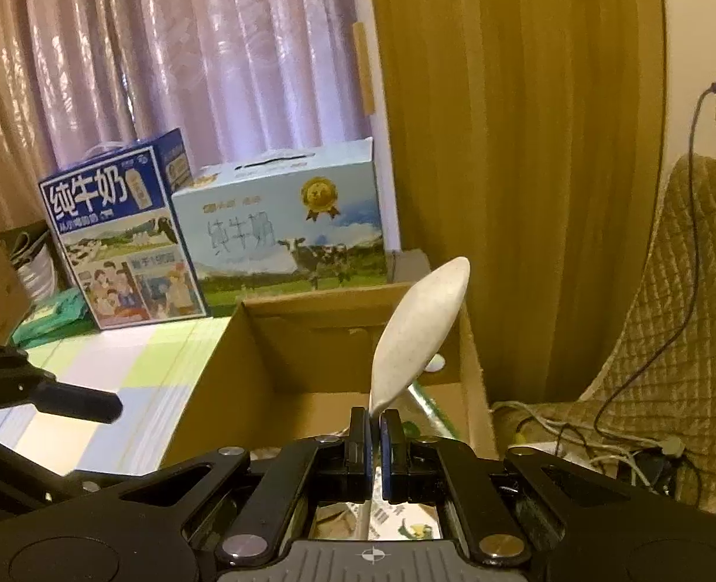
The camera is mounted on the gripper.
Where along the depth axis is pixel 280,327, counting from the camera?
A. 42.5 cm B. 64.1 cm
A

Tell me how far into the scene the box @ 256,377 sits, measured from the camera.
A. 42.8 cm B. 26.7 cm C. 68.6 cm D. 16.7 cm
A

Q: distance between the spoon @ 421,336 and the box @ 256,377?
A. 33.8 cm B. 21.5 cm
A

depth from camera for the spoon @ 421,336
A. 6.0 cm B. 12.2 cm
B

